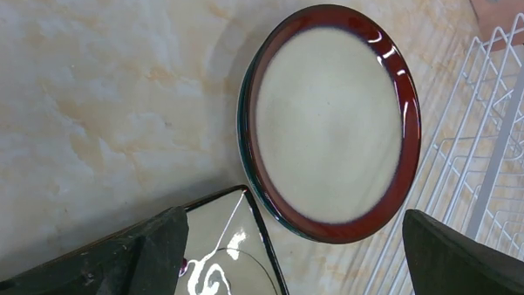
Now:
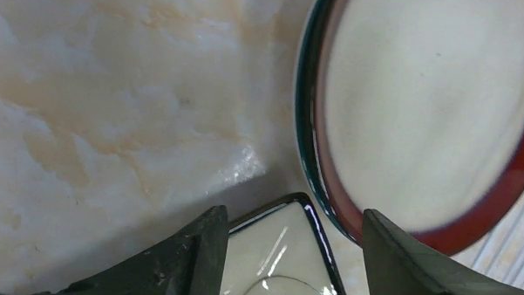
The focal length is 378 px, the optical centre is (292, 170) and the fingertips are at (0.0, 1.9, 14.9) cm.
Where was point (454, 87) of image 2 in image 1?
[342, 124]
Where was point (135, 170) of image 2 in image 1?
[134, 164]
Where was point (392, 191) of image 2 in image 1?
[309, 190]
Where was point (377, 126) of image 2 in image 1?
[293, 148]
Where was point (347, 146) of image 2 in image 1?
[273, 155]
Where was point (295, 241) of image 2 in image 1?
[239, 220]
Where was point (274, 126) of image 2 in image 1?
[224, 145]
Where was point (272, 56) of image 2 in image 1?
[223, 102]
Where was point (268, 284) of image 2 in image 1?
[221, 254]
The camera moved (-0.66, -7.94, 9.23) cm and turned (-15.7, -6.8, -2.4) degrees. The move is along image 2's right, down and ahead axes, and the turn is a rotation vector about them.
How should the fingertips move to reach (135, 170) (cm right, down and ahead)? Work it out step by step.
Same point in image 1: (134, 164)
Lens distortion: small
With the camera's turn undone = (134, 164) rotated by (15.7, 6.8, 2.4) degrees = (181, 54)
Parallax in y = 54 - 170 = -116 px
Pixels from centre = 54 - 170 = -116 px
Depth = (focal length · move down - pixels from centre · move ahead) / parallax = (378 · (-7.94) - (-116) · 9.23) / (-116) = (-3001.32 - (-1070.68)) / (-116) = -1930.64 / (-116) = 16.6 cm
Right of the camera = (x - centre x) · depth / focal length = (135 - 292) · 16.6 / 378 = -6.9 cm
Down from the camera = (y - centre y) · depth / focal length = (170 - 170) · 16.6 / 378 = 0.0 cm
From the fingertips = (right, down, depth) - fingertips = (-6.9, 0.0, 16.6) - (0.0, 1.9, 14.9) = (-6.9, -1.9, 1.7) cm
Between the fingers? no
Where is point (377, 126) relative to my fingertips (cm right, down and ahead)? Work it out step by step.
Same point in image 1: (293, 148)
Lens distortion: small
With the camera's turn undone = (293, 148) rotated by (15.7, 6.8, 2.4) degrees = (343, 40)
Parallax in y = 40 - 126 = -86 px
Pixels from centre = 40 - 170 = -130 px
Depth = (focal length · move down - pixels from centre · move ahead) / parallax = (378 · (-7.94) - (-130) · 9.23) / (-86) = (-3001.32 - (-1199.9)) / (-86) = -1801.42 / (-86) = 20.9 cm
Right of the camera = (x - centre x) · depth / focal length = (377 - 292) · 20.9 / 378 = 4.7 cm
Down from the camera = (y - centre y) · depth / focal length = (126 - 170) · 20.9 / 378 = -2.4 cm
From the fingertips = (right, down, depth) - fingertips = (4.7, -2.4, 20.9) - (0.0, 1.9, 14.9) = (4.7, -4.3, 6.0) cm
Between the fingers? no
